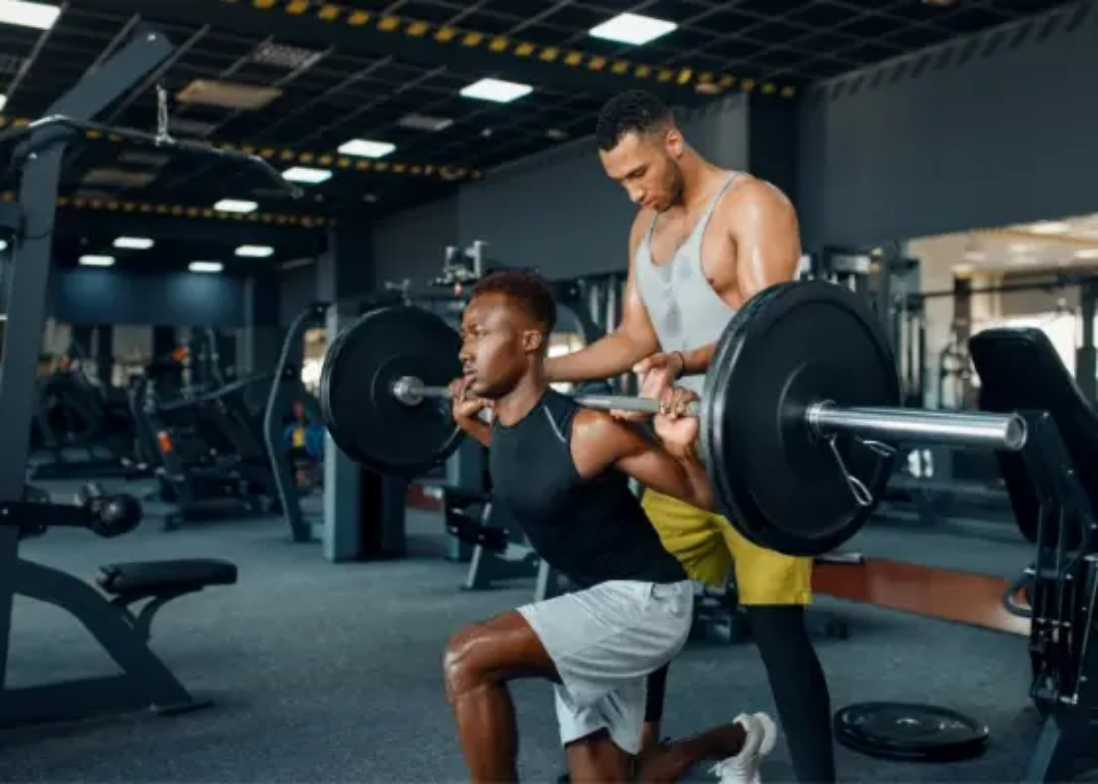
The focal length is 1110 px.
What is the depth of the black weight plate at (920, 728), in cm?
229.9
